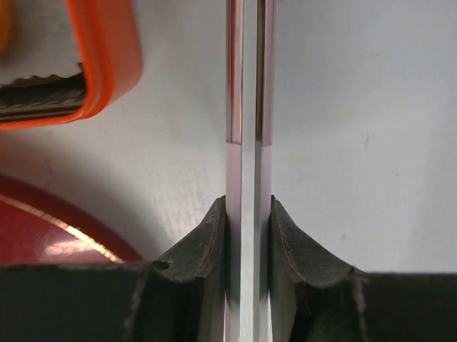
Where the orange tray located at (101, 17) is the reference, is the red plate located at (13, 224) right or left of it in the photo?
left
Thinking about the red plate located at (13, 224), would the orange tray located at (101, 17) need to go farther away from the camera or closer to the camera to end up in the same spot?
farther
Considering only the vertical axis of the image, is the red plate located at (13, 224) down or up from the orange tray located at (101, 17)?
down
